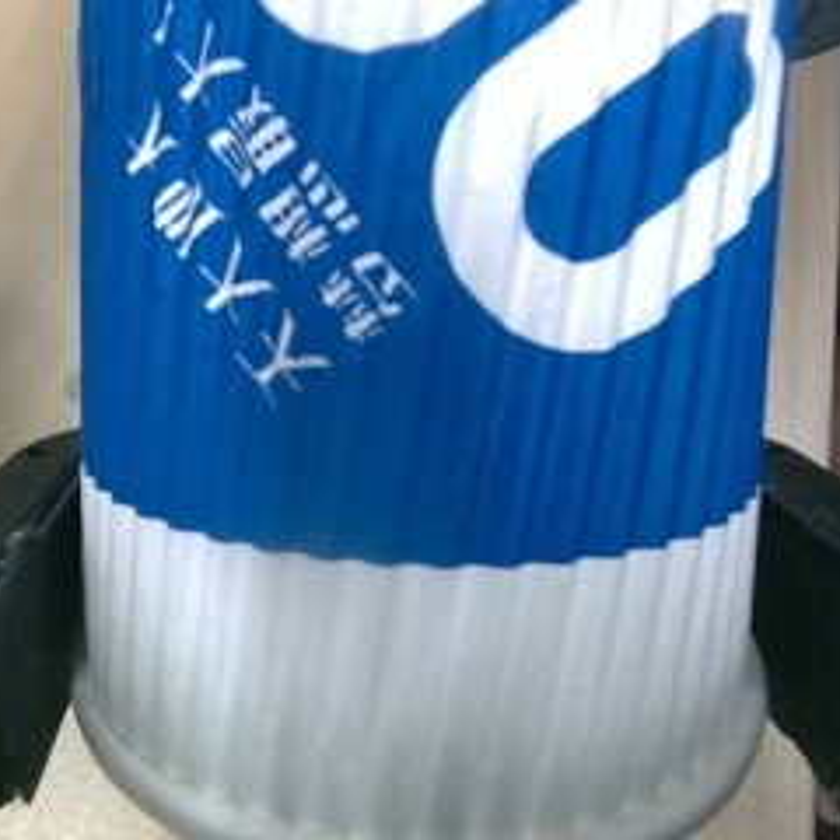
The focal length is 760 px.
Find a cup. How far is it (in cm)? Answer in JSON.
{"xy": [428, 253], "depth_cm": 5.1}
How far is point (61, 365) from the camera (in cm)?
15.8
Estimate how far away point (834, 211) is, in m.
0.175
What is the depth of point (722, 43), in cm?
4.9
